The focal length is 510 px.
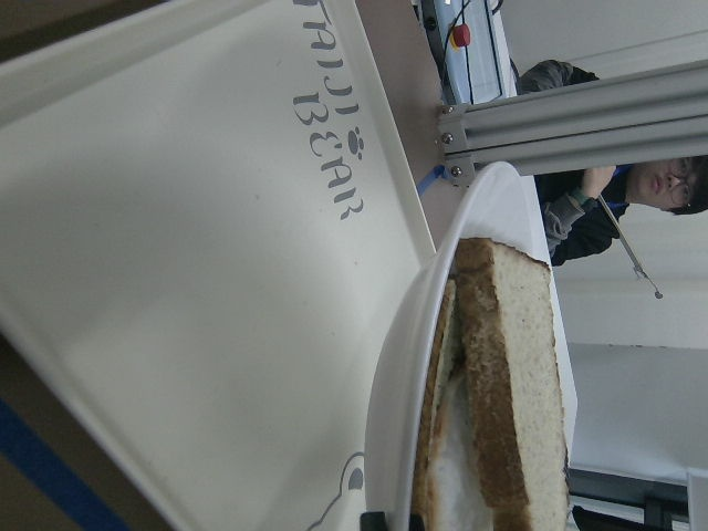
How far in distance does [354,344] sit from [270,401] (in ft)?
0.270

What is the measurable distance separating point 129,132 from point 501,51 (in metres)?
0.884

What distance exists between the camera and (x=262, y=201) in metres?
0.257

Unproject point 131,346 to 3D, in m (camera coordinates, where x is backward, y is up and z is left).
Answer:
(-0.193, -0.029, 0.084)

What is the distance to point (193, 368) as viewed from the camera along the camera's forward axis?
21.7 cm

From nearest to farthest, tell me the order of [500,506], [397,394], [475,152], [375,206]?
[397,394] → [500,506] → [375,206] → [475,152]

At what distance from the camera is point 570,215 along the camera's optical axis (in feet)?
4.266

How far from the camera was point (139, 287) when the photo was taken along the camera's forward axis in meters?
0.197

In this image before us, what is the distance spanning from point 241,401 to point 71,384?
0.084 m

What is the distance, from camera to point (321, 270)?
297 millimetres

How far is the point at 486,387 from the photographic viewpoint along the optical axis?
18.4cm

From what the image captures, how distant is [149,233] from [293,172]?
3.89 inches

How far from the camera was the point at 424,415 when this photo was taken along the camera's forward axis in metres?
0.165

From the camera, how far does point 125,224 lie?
0.193 meters

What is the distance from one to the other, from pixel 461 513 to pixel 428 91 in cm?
35.4

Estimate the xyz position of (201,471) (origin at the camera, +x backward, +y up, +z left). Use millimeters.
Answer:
(-219, -86, 65)

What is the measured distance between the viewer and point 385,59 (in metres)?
0.374

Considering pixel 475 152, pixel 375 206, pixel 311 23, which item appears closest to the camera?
pixel 311 23

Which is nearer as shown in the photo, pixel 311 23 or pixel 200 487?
pixel 200 487

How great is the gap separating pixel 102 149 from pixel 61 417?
9.4 centimetres

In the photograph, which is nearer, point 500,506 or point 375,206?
point 500,506

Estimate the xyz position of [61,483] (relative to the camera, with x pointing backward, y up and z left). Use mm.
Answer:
(-171, -72, 98)

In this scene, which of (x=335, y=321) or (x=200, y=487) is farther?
(x=335, y=321)
